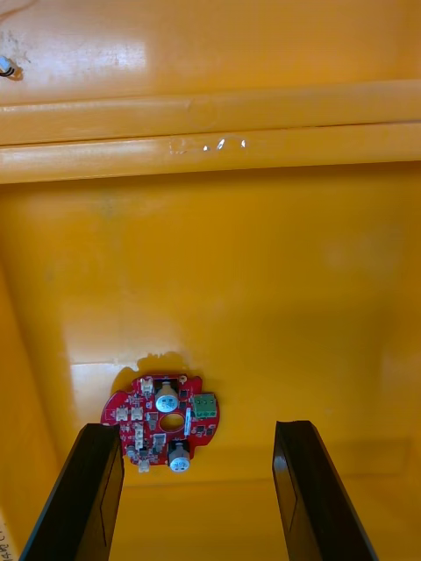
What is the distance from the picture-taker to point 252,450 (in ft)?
0.943

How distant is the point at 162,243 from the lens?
0.726 feet

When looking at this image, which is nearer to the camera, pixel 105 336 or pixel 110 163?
pixel 110 163

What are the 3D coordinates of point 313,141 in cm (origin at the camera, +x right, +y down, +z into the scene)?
(4.5, -5.3, 14.0)

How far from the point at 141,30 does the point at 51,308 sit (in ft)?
0.587

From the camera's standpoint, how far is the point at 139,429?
0.259m

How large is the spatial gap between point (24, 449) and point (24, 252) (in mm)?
145

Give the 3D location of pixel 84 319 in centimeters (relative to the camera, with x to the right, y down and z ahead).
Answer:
(-8.2, 3.3, 24.2)

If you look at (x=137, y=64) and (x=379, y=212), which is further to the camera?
(x=379, y=212)

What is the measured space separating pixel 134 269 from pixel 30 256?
69 mm

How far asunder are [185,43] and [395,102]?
0.112 metres

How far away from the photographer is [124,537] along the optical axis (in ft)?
0.887

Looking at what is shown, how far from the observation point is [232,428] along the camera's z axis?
0.913ft

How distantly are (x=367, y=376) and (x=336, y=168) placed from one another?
15.9cm

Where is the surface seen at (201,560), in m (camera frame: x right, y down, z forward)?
(-0.001, 0.215, 0.254)

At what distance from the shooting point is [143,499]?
0.294 meters

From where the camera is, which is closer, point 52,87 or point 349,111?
point 349,111

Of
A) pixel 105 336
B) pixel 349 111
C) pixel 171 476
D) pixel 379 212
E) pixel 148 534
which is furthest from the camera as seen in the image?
pixel 171 476

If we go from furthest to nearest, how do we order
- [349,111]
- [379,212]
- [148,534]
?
[148,534] → [379,212] → [349,111]

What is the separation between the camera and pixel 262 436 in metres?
0.282

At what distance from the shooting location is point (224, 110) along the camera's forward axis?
0.446 feet

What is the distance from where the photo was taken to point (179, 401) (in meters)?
0.256

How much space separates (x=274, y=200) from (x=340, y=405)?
173mm
